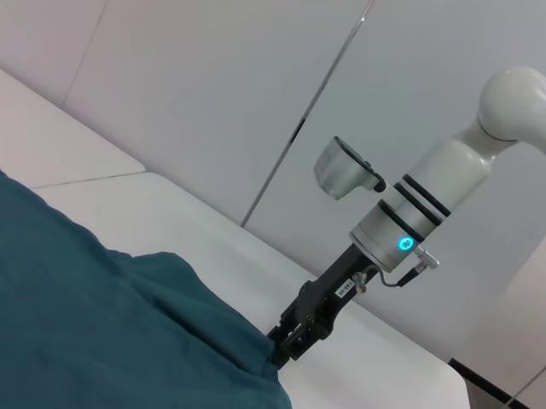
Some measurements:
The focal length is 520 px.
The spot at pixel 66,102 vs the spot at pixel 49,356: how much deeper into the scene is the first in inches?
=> 20.6
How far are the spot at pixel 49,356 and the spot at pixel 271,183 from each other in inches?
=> 19.4
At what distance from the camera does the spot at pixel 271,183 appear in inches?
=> 32.4
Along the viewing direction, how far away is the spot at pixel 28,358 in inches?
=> 14.6
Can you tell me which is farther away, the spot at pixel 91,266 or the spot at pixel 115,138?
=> spot at pixel 115,138
